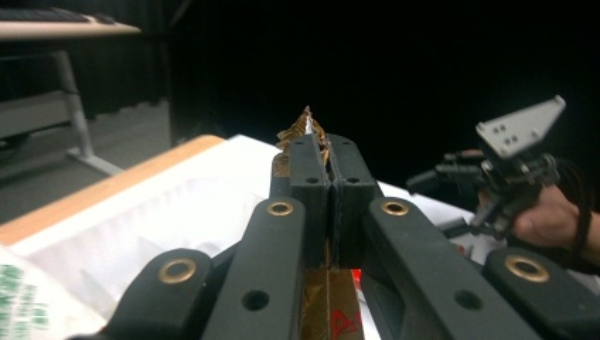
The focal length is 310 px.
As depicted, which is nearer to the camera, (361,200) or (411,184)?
(361,200)

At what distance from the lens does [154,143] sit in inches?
77.56

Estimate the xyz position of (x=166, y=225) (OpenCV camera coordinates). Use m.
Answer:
(-0.142, 0.059, 0.324)

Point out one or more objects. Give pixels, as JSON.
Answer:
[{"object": "brown pouch", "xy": [303, 128]}]

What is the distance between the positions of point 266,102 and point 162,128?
1327mm

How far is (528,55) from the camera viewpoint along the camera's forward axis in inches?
26.39

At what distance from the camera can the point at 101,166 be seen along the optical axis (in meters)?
1.646

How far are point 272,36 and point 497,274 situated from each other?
1130 millimetres

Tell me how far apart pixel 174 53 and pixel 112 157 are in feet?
2.686

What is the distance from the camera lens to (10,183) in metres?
1.474

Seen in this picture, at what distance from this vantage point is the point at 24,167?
62.96 inches

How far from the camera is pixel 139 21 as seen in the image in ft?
6.644

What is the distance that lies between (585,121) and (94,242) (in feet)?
2.891

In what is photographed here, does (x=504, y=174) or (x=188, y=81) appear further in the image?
(x=188, y=81)

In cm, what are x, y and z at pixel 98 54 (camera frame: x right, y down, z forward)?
(-128.5, -73.7, 193.9)

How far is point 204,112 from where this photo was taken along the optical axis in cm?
145.3

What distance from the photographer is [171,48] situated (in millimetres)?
1310

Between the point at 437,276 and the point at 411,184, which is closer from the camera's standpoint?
the point at 437,276
